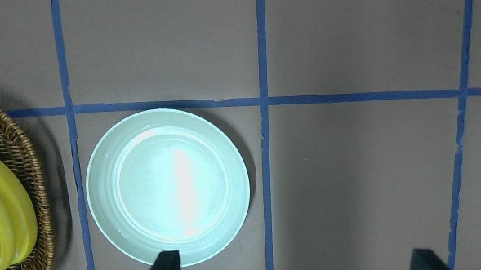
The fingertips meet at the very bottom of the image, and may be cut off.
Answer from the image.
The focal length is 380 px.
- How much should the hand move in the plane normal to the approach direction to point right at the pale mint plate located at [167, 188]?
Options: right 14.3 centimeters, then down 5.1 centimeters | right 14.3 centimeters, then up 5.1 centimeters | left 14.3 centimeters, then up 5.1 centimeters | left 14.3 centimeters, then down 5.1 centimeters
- left 14.3 centimeters, then down 5.1 centimeters
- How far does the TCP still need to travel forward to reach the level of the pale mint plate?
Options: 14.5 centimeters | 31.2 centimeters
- 31.2 centimeters
